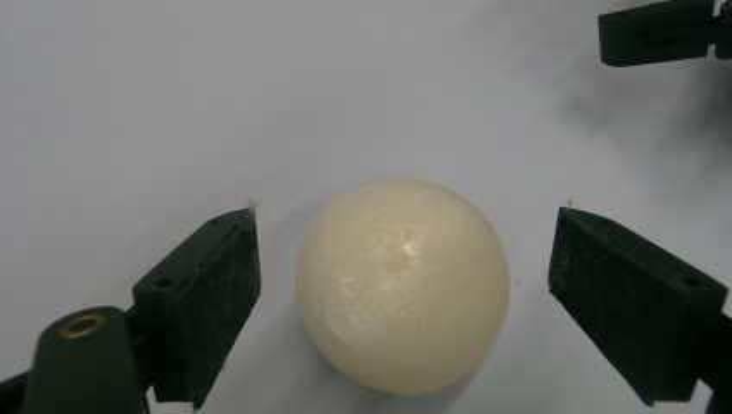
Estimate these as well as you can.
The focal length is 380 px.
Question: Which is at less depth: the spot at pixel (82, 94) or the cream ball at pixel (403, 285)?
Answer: the cream ball at pixel (403, 285)

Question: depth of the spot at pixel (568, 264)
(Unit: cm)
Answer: 8.9 centimetres

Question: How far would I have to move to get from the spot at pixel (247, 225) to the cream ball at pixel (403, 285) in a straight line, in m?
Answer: 0.046 metres

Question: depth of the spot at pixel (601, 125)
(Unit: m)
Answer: 0.192 metres

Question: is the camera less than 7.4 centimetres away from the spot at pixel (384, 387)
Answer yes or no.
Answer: no

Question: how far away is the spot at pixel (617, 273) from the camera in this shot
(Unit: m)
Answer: 0.075 metres

